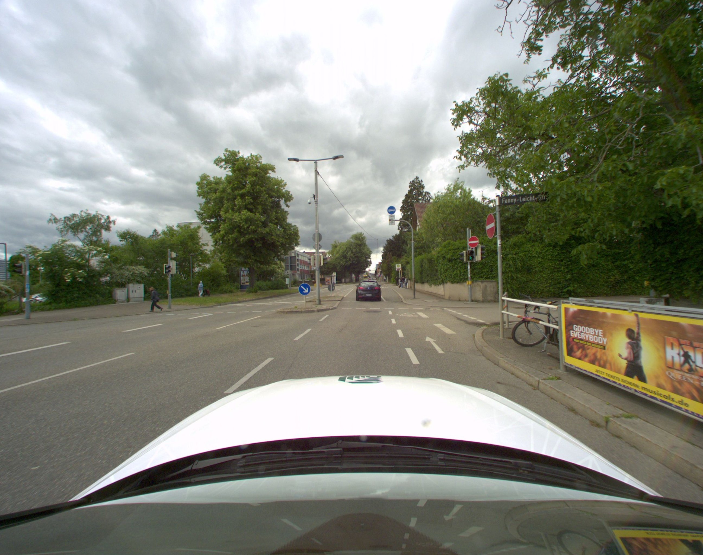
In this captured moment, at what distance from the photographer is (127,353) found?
5874 millimetres

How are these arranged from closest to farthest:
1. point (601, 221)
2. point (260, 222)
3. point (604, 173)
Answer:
point (604, 173), point (601, 221), point (260, 222)

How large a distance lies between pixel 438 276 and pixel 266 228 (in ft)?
54.6

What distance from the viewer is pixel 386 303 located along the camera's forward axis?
1654cm

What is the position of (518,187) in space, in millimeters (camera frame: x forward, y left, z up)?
(3900, -2408, 1293)

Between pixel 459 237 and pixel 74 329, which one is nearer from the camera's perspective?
pixel 74 329

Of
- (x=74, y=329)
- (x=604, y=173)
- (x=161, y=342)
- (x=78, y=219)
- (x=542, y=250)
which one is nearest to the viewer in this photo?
(x=604, y=173)

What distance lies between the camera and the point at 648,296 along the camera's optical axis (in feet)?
16.5

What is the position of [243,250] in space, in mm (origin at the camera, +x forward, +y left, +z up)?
(25185, 10824, 2419)

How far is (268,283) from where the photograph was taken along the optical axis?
4006 centimetres

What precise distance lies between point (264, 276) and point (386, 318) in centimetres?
3782

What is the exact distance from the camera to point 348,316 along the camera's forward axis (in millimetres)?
10749

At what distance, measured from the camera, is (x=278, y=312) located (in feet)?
42.3

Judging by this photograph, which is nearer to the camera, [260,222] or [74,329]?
[74,329]

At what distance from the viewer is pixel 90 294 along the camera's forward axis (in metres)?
18.3

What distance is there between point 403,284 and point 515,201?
31853 millimetres

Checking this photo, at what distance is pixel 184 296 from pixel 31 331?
15370 mm

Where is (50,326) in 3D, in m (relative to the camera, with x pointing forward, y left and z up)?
(11.46, 13.33, -2.19)

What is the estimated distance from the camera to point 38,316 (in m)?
14.7

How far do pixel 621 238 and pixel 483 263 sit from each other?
971 centimetres

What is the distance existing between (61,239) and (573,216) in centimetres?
2615

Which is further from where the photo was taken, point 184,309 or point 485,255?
point 184,309

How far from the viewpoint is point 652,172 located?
136 inches
